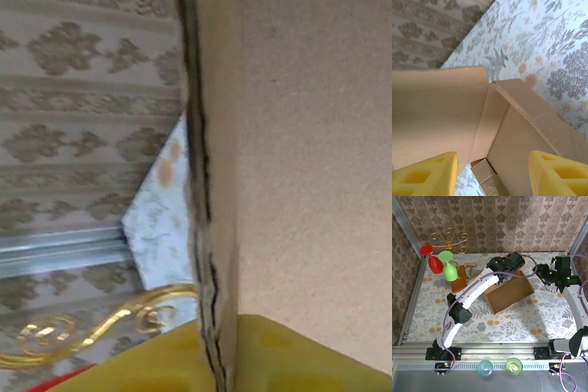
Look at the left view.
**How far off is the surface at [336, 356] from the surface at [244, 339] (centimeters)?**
Approximately 1.4 centimeters

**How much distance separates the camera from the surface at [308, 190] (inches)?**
Approximately 4.5 inches

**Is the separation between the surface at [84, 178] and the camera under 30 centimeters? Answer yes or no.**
No

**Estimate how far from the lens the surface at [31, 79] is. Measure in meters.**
Approximately 0.508 meters

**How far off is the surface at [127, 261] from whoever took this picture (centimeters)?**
Approximately 83.2 centimeters

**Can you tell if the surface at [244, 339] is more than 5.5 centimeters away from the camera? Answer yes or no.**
Yes

